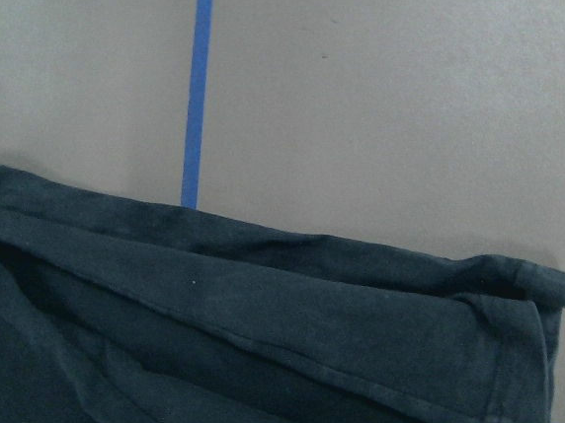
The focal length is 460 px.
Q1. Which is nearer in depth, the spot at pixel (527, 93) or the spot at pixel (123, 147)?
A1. spot at pixel (527, 93)

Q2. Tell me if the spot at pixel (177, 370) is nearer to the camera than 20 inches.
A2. yes

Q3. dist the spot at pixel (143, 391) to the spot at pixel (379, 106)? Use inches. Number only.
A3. 7.7

